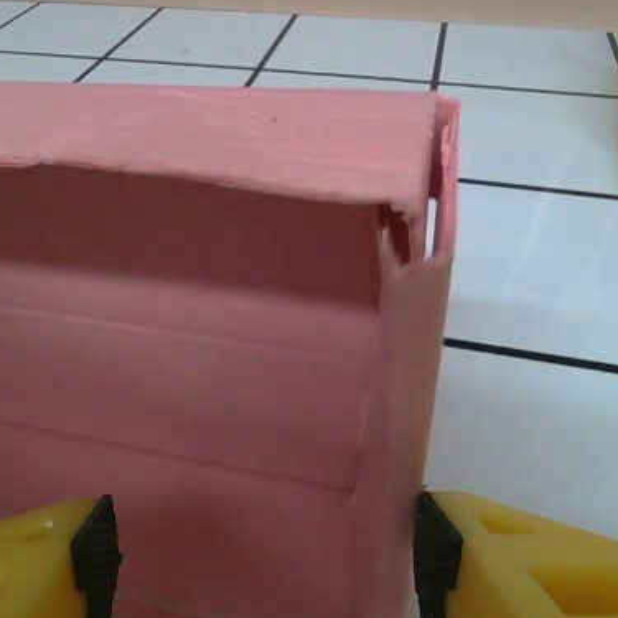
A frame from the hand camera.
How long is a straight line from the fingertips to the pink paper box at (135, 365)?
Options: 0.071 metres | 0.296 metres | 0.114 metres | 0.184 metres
0.071 metres
